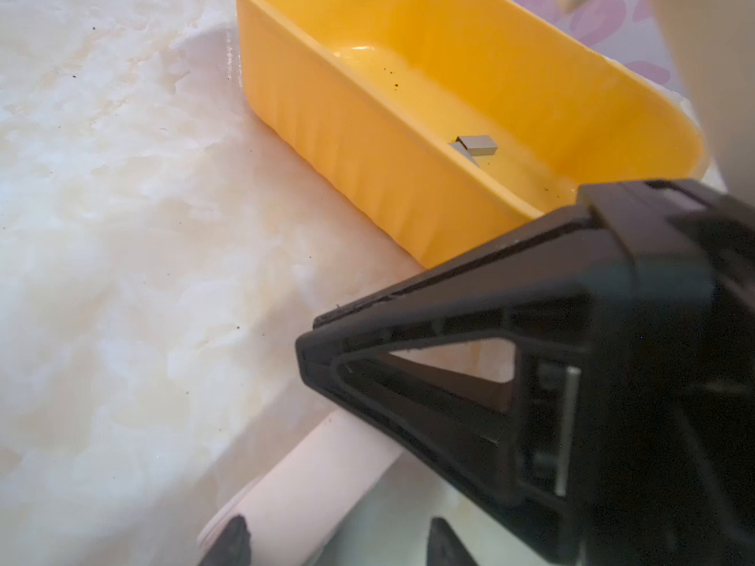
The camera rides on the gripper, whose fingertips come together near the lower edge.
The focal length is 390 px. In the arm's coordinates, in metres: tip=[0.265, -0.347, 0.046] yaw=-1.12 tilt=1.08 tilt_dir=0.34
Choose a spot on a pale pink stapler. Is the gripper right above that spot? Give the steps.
Pale pink stapler: at (312, 493)
Spot straight below the gripper: (324, 547)
Offset right in the image ~ -0.004 m
Offset up in the image ~ 0.013 m
Image right, in the arm's axes = (cos(yaw), sin(yaw)) = (cos(-1.12), sin(-1.12)) = (0.436, -0.900)
Image up, in the arm's axes = (-sin(yaw), cos(yaw)) = (0.900, 0.436)
Move = offset right * image right + offset up * image up = -0.004 * (0.436, -0.900) + 0.013 * (0.900, 0.436) = (0.010, 0.009) m
New position = tip + move = (0.265, -0.347) + (0.010, 0.009) = (0.275, -0.338) m
Distance to move = sqrt(0.010**2 + 0.009**2) = 0.013 m
Lined up (within 0.02 m)? 0.013 < 0.02, so yes
